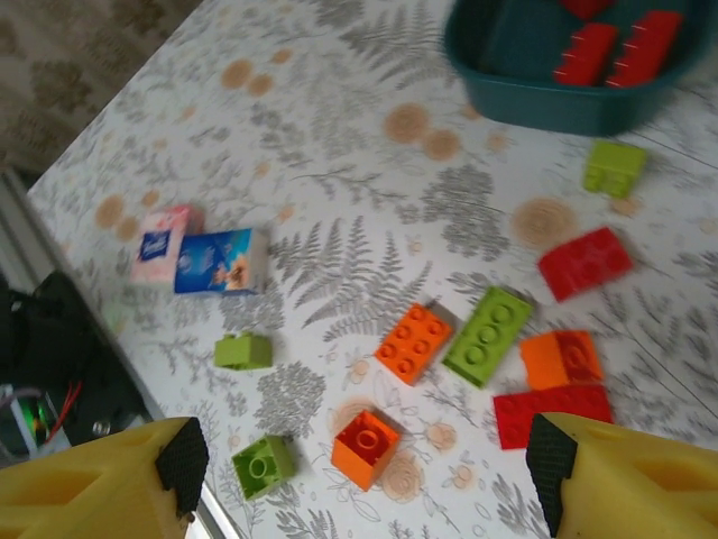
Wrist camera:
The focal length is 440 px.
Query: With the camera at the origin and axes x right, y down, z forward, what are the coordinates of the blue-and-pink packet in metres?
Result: (-0.134, -0.007, 0.367)
